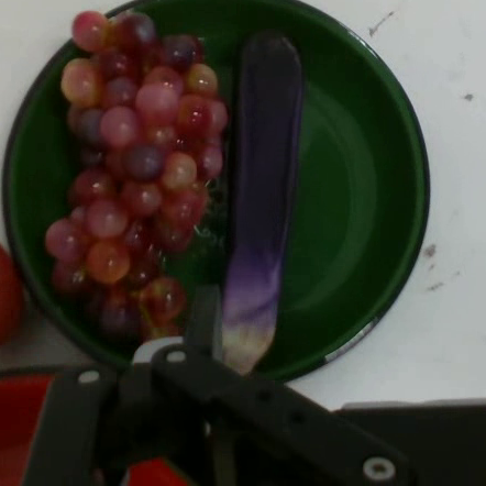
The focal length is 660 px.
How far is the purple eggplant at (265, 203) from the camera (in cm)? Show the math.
Physical size ~ 3.1 cm
Edges: (230, 200), (292, 206)
Apparent size = sqrt((292 - 230)**2 + (206 - 200)**2) = 62 px
Depth = focal length * physical size / apparent size = 660 * 3.1 / 62 = 33.0 cm
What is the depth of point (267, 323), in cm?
31.2
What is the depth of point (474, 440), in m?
0.108
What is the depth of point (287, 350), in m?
0.336
